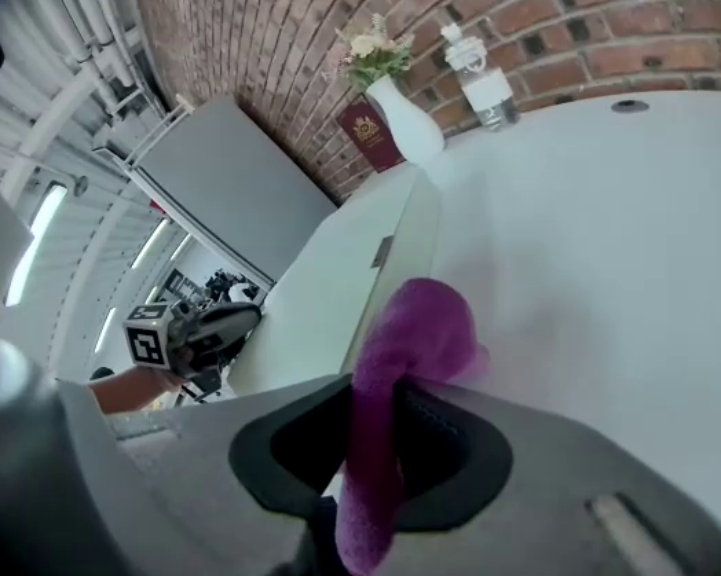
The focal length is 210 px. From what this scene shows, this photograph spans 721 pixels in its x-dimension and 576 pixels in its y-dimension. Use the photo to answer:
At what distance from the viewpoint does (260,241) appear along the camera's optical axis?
0.889m

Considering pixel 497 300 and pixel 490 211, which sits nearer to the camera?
pixel 497 300

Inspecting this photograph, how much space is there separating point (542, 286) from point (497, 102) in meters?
0.351

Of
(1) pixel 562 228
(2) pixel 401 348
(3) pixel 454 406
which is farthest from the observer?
(1) pixel 562 228

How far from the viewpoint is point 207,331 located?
0.244 metres

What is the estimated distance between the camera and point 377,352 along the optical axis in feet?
0.323

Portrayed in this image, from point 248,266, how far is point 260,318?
0.706m

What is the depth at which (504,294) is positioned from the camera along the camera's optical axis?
0.452 feet

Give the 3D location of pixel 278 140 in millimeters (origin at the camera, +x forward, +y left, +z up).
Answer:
(902, 439, 760)

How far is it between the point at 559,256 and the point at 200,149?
1159 millimetres

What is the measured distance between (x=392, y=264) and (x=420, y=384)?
0.341 ft

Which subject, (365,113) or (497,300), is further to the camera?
(365,113)

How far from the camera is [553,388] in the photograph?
8.4 cm

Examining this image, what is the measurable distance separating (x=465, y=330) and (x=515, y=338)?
4.3 centimetres

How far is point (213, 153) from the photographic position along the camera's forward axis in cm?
69.8

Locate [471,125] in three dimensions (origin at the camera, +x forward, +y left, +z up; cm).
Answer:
(35.9, -25.3, 37.2)

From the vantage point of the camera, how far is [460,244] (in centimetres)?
20.1

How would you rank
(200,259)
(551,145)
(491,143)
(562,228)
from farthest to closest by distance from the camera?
(200,259) → (491,143) → (551,145) → (562,228)

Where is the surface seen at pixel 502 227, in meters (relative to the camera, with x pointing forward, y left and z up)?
(0.171, -0.138, 0.058)

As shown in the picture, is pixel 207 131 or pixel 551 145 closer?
pixel 551 145

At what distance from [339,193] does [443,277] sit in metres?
0.998

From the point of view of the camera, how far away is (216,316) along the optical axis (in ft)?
0.949

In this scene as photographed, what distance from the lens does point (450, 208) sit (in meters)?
0.248
